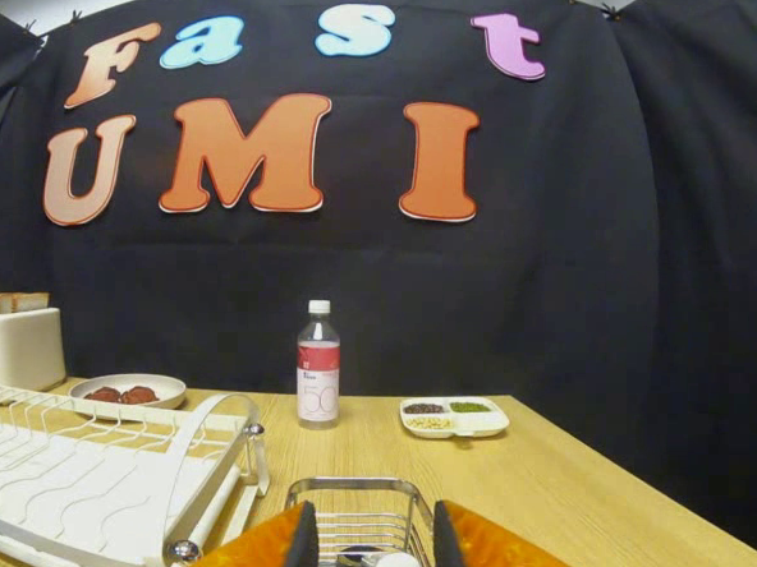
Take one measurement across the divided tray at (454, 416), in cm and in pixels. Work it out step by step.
Physical size ≈ 15.2 cm
Edge pixels: (399, 418), (508, 418)
Size in pixels = 508 - 399 = 109 px
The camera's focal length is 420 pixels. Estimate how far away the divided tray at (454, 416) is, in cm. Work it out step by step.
Distance = focal length · physical size / size in pixels = 420 · 15.2 / 109 = 58.6 cm
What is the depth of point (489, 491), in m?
0.379
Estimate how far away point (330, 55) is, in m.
0.707
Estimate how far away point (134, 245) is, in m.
0.752
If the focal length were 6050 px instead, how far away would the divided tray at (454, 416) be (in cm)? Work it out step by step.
Distance = focal length · physical size / size in pixels = 6050 · 15.2 / 109 = 843.7 cm
